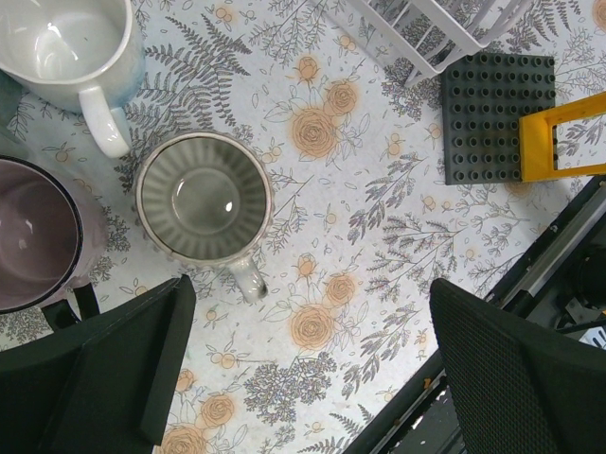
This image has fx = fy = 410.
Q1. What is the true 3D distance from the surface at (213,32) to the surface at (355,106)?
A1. Best guess: 13.6 cm.

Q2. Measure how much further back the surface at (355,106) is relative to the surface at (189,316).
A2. 22.2 cm, approximately.

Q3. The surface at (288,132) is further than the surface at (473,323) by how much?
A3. by 25.0 cm

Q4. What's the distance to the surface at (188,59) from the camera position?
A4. 33.5 cm or so.

